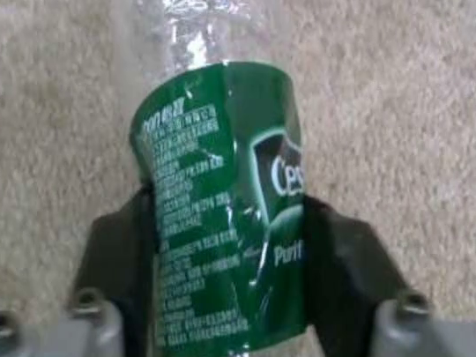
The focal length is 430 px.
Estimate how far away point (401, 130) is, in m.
0.180
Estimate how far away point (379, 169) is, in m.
0.175
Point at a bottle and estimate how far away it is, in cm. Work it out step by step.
Pixel: (245, 193)
Endpoints: (156, 208), (302, 187)
Size in pixels = √((302 - 156)² + (208 - 187)²) = 148 px
True size ≈ 4.3 cm
Depth = focal length × true size / size in pixels = 430 × 4.3 / 148 = 12.5 cm
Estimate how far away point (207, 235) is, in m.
0.118
